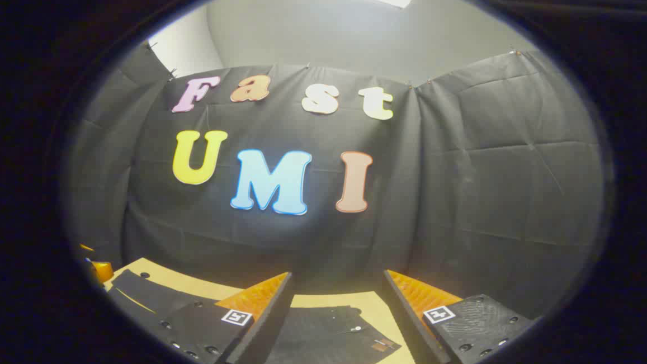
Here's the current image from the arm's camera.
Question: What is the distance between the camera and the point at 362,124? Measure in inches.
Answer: Somewhere near 34.8 inches.

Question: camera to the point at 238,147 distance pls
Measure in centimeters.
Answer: Close to 73.3 centimeters.

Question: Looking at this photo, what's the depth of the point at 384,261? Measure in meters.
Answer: I'd say 0.791 meters.

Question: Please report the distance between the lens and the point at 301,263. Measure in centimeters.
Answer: 71.5 centimeters from the camera.

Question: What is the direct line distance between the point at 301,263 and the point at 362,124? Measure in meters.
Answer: Roughly 0.824 meters.

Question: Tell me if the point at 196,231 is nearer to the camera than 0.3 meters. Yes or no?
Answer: no

